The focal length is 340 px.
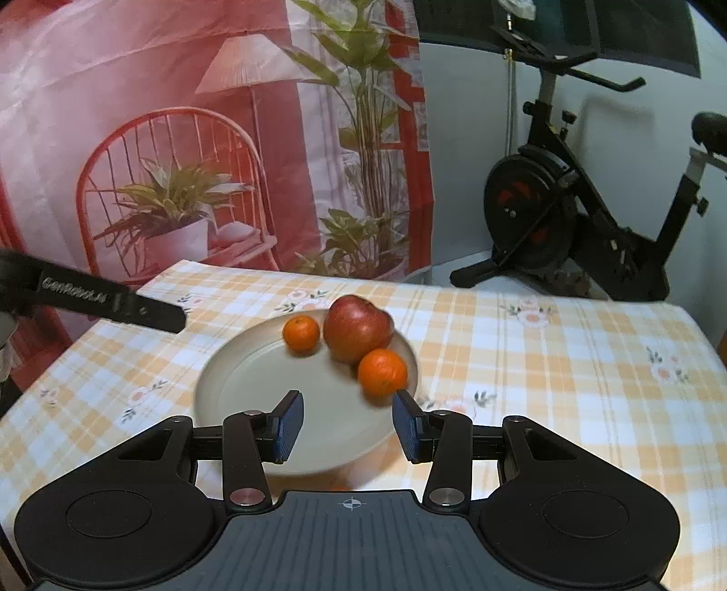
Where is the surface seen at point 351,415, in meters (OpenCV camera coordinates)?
(0.003, 0.079, 0.268)

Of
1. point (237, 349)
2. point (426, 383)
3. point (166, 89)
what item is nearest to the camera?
point (426, 383)

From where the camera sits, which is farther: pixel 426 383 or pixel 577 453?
pixel 426 383

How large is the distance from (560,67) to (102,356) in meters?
1.168

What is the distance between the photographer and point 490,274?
4.428 ft

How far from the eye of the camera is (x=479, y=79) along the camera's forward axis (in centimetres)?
110.0

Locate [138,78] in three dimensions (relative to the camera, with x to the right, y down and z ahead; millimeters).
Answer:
(-395, -450, 426)

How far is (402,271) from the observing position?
3.367ft

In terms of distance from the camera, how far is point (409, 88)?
0.754m

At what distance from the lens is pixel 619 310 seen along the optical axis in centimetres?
33.3

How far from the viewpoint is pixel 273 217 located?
0.740m

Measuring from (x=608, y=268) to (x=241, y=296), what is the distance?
3.552 feet

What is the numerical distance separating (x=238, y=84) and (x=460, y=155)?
39.73 inches

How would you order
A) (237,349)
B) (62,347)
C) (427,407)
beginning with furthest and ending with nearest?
(62,347) → (237,349) → (427,407)

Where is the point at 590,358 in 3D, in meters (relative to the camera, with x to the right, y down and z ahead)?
(0.244, 0.041, 0.276)

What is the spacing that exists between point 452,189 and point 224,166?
1018 millimetres

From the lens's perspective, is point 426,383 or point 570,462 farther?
point 426,383

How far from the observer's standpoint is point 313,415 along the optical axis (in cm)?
27.3

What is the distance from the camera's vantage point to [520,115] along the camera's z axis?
3.900 feet

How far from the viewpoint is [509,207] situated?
117.9 cm

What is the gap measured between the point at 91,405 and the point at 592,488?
437 millimetres

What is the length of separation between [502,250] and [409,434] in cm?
140.6
